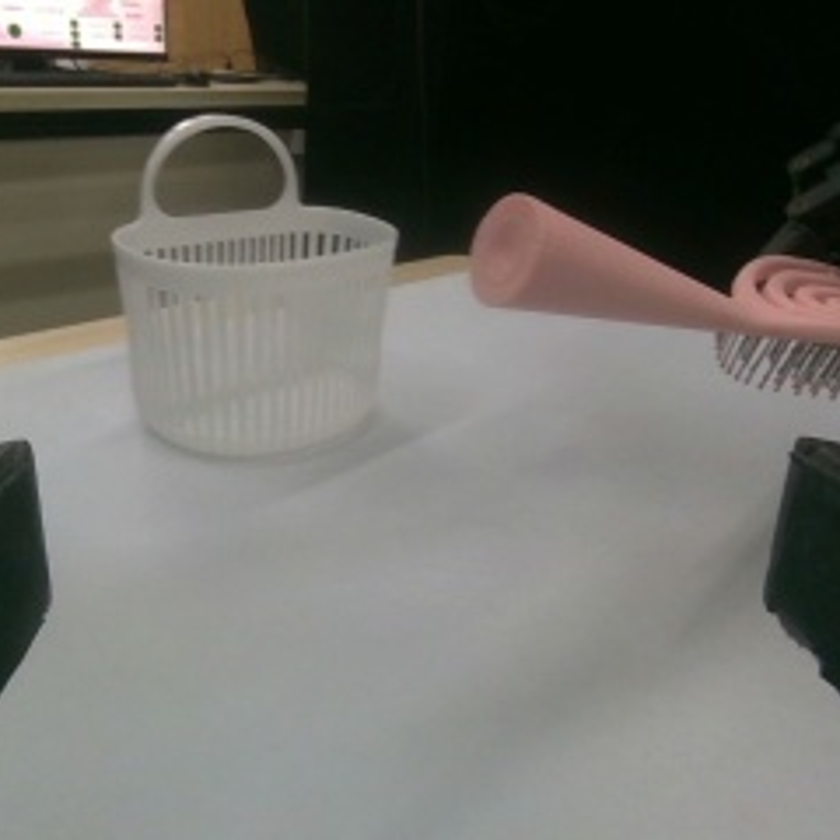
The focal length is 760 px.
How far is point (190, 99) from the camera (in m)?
1.49
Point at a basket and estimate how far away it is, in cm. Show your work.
Pixel: (253, 323)
Edges: (115, 272), (386, 307)
Apparent span = √((386 − 115)² + (307 − 272)²) = 273 px
True span ≈ 12.4 cm
Distance from the camera = focal length × true span ÷ apparent span = 760 × 12.4 ÷ 273 = 34.5 cm
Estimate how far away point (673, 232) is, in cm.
110.8
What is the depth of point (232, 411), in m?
0.34
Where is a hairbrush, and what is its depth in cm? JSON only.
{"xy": [673, 288], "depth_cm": 21.8}
